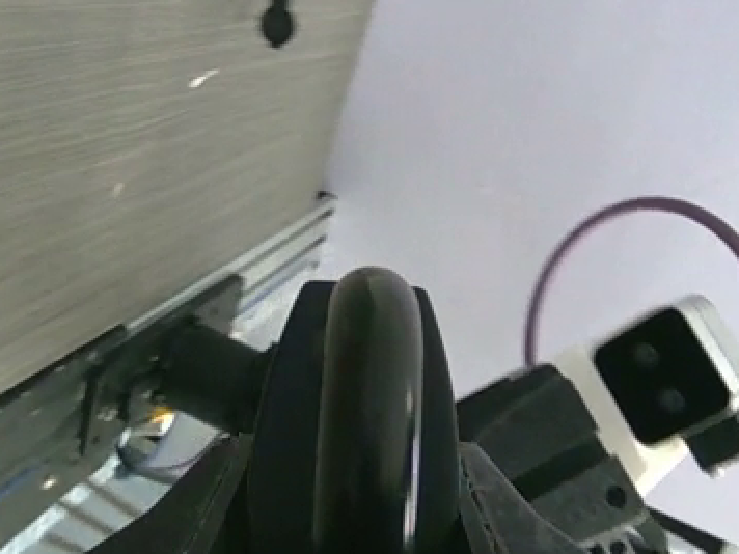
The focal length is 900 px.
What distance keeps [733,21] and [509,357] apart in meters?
0.355

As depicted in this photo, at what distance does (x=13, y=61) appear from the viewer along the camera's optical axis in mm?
363

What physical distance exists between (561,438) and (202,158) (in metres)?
0.346

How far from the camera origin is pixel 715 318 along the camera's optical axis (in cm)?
31.5

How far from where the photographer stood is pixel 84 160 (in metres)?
0.441

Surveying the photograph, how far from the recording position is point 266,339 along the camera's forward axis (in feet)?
2.762

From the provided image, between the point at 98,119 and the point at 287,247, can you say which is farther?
the point at 287,247

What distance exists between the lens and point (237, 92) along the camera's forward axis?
579 mm

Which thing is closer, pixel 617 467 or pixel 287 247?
pixel 617 467

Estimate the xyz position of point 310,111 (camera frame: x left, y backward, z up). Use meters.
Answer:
(0.048, -0.725, 0.132)

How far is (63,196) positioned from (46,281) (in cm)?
4.7

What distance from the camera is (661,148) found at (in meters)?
0.774

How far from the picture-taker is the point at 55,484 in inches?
21.49

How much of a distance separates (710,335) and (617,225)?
0.519 m

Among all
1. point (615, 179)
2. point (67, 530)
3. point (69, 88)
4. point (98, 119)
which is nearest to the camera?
point (67, 530)

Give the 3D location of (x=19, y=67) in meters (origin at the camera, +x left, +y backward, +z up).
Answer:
(0.143, -0.368, 0.085)

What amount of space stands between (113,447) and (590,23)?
0.510 metres

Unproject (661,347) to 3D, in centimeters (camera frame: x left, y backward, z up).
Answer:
(-10.0, -30.9, -2.5)

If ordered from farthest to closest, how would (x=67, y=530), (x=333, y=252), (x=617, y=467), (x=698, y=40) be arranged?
(x=333, y=252), (x=698, y=40), (x=617, y=467), (x=67, y=530)

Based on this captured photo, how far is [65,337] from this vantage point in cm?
49.3

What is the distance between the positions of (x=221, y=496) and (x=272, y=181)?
61.0 cm

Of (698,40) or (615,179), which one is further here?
(615,179)

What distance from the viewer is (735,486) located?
0.849 metres
